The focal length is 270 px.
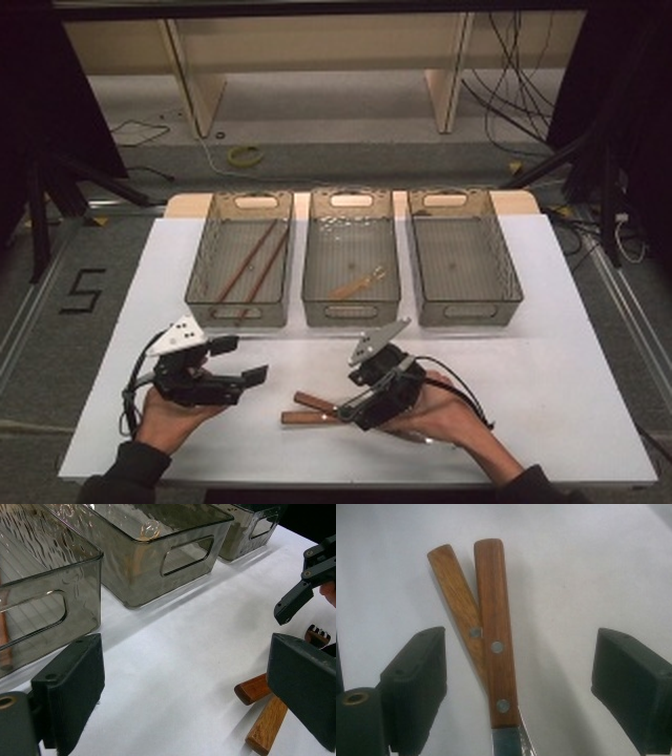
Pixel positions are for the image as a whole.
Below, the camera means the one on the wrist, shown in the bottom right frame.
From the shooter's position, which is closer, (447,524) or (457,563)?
(457,563)

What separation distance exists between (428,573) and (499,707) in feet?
0.341

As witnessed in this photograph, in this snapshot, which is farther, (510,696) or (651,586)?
(651,586)

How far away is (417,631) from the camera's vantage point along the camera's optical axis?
0.163 m

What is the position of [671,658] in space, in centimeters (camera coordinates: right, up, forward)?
(8.5, -1.4, 13.8)

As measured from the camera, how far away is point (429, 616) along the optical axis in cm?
16.5

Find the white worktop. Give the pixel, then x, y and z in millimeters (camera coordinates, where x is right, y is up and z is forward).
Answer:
[580, 553], at (47, 48, 167)

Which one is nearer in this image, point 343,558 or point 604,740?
point 604,740

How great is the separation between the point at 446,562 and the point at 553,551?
0.222ft

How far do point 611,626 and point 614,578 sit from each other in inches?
1.21

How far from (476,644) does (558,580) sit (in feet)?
0.210

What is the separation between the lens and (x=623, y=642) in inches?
3.36

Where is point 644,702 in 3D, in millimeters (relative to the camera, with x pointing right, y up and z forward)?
(37, -19, 72)

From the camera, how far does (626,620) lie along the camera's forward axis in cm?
14.8

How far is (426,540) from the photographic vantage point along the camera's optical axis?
18.8 cm

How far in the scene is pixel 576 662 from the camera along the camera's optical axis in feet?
0.471

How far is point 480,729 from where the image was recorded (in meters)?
0.137

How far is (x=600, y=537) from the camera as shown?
0.169m
